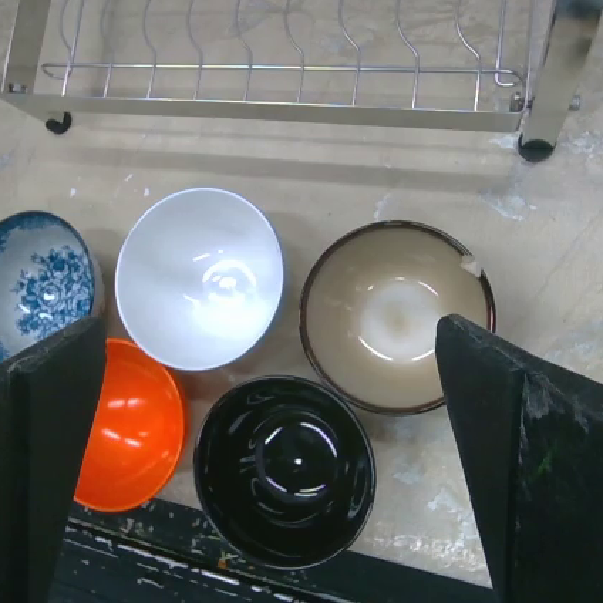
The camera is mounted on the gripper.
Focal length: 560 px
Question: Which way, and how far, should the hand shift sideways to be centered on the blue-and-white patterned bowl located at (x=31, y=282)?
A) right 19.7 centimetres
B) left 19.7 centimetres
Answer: B

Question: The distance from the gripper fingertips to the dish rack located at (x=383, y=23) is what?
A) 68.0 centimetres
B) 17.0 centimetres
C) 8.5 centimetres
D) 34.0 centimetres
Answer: D

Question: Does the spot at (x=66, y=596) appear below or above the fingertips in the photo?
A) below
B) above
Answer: A

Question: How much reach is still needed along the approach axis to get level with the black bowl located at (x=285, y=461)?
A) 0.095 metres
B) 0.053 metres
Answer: B

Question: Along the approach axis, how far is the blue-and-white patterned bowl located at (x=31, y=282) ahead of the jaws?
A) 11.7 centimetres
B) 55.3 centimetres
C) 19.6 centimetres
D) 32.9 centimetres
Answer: C

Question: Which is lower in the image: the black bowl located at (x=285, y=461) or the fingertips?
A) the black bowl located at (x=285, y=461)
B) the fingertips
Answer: A

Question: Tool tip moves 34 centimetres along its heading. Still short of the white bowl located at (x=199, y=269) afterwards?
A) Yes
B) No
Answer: B

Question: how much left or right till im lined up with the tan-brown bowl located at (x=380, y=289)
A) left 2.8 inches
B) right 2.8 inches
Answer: B

